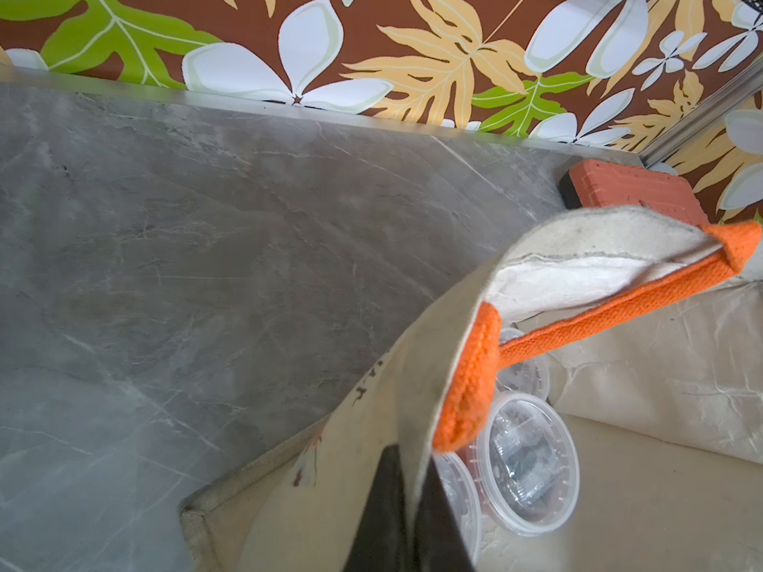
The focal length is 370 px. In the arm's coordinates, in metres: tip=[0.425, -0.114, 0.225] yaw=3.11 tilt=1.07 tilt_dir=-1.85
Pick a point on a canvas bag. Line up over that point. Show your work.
Canvas bag: pixel (752, 483)
Where the gripper would land: (283, 490)
Offset right in the picture ~ 0.268 m
Offset up in the picture ~ 0.002 m
Picture right, in the arm's axes = (cos(yaw), sin(yaw)) = (cos(3.11), sin(3.11)) = (-1.000, 0.032)
Picture up, in the arm's axes = (-sin(yaw), cos(yaw)) = (-0.032, -1.000)
Move = offset right * picture right + offset up * picture up = 0.268 * (-1.000, 0.032) + 0.002 * (-0.032, -1.000) = (-0.268, 0.007) m
New position = tip + move = (0.425, -0.114) + (-0.268, 0.007) = (0.157, -0.107) m
Length of the move = sqrt((-0.268)**2 + 0.007**2) = 0.268 m
Lined up before the move (within 0.02 m)? 0.268 >= 0.02, so no
